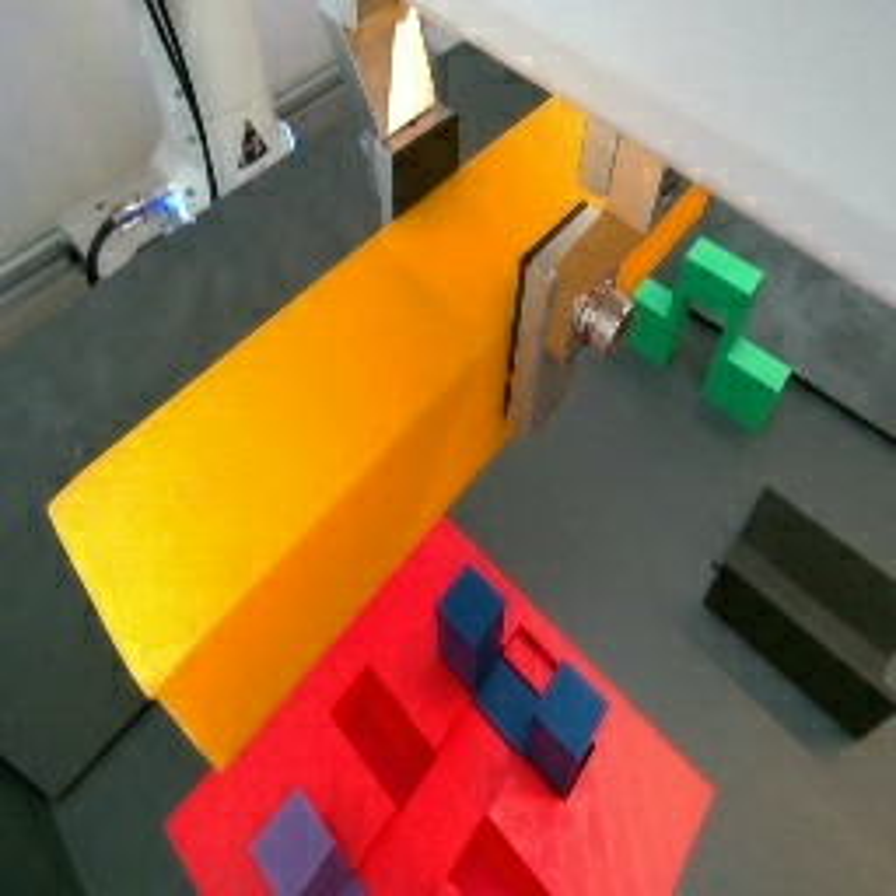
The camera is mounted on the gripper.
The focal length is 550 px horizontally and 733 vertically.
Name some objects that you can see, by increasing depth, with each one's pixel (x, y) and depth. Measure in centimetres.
purple block: [295, 852], 26.2 cm
blue U-shaped block: [554, 726], 28.7 cm
red square board: [414, 789], 36.0 cm
black rectangular block: [810, 603], 42.6 cm
green plastic block: [743, 379], 50.0 cm
green plastic block: [656, 316], 53.6 cm

